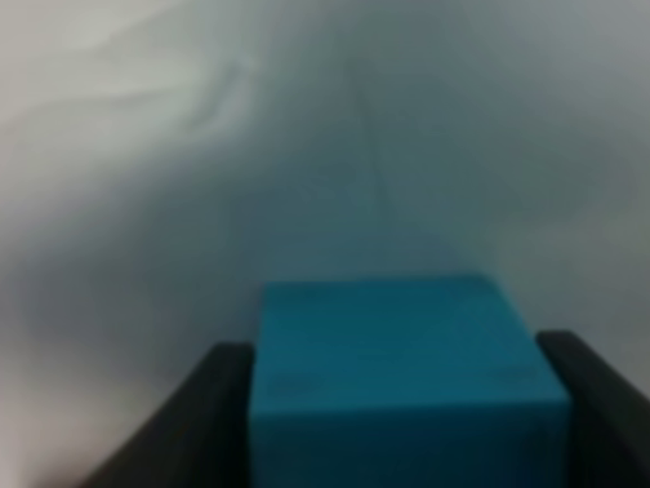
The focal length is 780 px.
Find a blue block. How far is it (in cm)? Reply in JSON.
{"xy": [396, 384], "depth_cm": 10.1}
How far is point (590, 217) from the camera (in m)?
0.134
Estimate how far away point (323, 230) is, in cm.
13.0
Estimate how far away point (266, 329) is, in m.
0.116
